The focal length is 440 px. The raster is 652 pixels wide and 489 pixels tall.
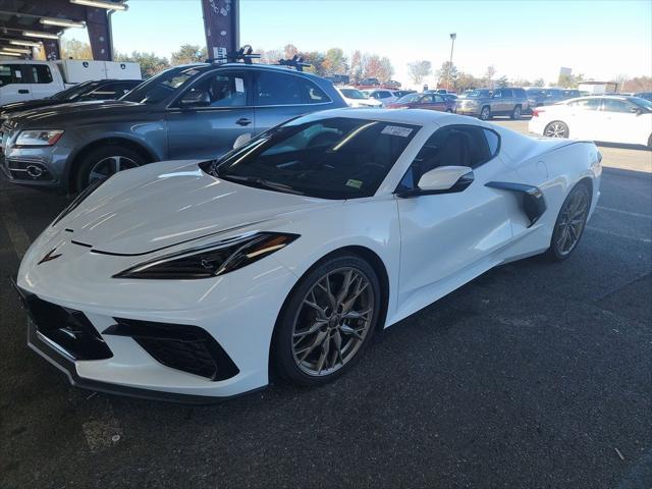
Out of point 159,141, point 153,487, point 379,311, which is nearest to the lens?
point 153,487

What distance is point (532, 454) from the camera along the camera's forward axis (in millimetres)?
1881

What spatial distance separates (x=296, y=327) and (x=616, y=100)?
45.8 ft

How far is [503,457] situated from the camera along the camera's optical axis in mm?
1857

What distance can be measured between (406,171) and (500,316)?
51.2 inches

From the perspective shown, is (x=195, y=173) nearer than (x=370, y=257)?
No

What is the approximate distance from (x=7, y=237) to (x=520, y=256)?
15.4 ft

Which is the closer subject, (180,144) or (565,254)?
(565,254)

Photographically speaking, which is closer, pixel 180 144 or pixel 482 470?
pixel 482 470

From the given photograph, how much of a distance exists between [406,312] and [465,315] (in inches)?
26.3

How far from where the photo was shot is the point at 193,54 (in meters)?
66.8

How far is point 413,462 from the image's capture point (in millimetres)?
1819

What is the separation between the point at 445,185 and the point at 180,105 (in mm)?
3683

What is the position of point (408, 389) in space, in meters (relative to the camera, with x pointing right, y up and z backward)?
(0.42, -0.75, -2.27)

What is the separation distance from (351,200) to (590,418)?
156cm

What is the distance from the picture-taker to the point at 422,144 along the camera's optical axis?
262 cm

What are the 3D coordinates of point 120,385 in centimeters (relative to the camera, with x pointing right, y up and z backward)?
(-82, -56, -176)

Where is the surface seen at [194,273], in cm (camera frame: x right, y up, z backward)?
(-53, -12, -178)

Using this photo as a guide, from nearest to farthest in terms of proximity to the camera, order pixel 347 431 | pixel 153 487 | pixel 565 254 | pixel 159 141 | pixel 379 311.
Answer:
pixel 153 487
pixel 347 431
pixel 379 311
pixel 565 254
pixel 159 141

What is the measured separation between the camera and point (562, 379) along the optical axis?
2.39 metres

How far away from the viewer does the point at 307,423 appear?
6.61 ft

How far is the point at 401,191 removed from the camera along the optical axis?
2.42 m

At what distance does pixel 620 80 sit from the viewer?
7788cm
